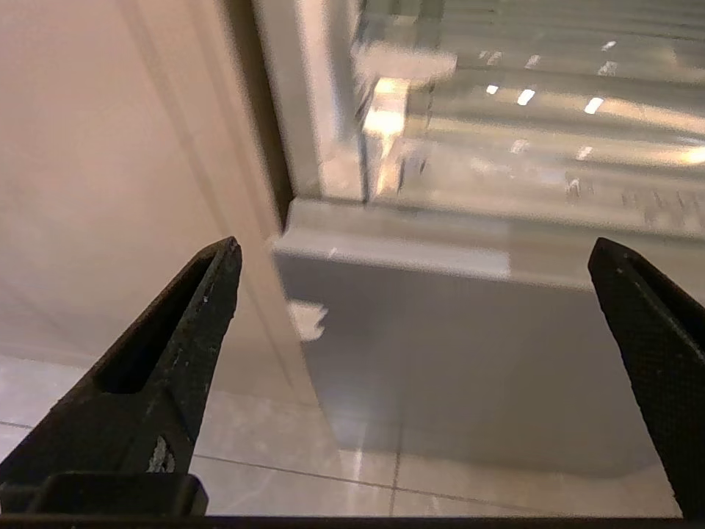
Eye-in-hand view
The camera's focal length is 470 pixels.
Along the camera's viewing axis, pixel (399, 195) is 43.5cm out.
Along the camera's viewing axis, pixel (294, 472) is 102.1cm out.
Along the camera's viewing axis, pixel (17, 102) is 45.0cm out.
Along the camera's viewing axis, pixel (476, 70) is 36.3cm out.
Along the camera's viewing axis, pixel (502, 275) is 39.9cm out.
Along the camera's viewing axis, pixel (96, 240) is 63.5cm out.
